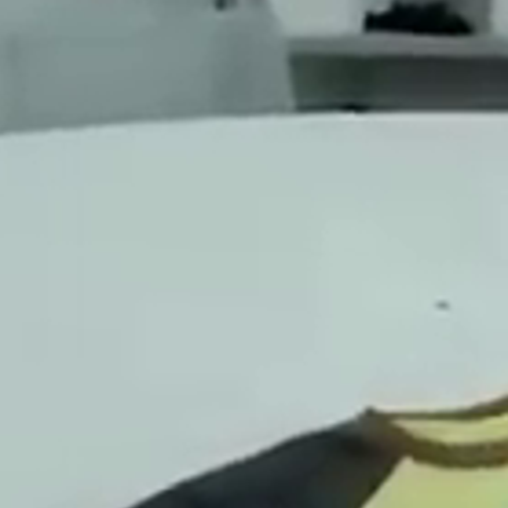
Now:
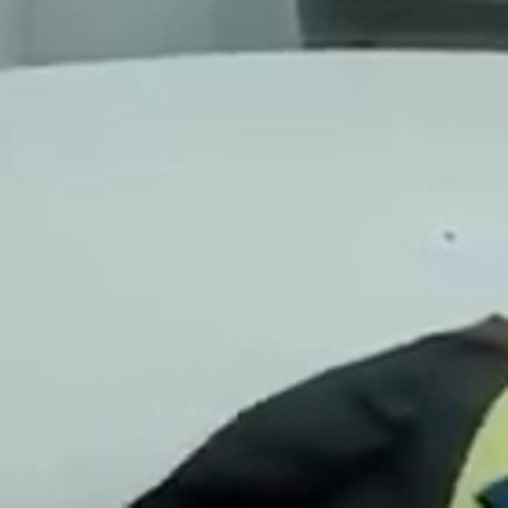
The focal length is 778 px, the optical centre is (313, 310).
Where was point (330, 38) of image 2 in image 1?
[320, 99]
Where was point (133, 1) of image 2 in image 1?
[126, 66]
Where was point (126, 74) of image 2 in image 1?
[120, 141]
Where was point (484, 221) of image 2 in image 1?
[476, 288]
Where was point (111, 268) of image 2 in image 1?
[110, 342]
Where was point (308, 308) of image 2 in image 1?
[305, 382]
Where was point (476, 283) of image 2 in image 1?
[470, 352]
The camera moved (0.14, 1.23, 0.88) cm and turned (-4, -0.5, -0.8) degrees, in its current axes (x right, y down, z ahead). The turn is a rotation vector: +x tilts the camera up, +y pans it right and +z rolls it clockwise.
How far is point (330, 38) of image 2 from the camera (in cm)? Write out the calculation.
Same point in image 1: (320, 99)
Lens distortion: too large to triangulate
Depth by eye ≈ 263.4 cm
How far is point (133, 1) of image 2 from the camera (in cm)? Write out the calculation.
Same point in image 1: (126, 66)
Lens distortion: too large to triangulate
Depth by eye ≈ 107.8 cm
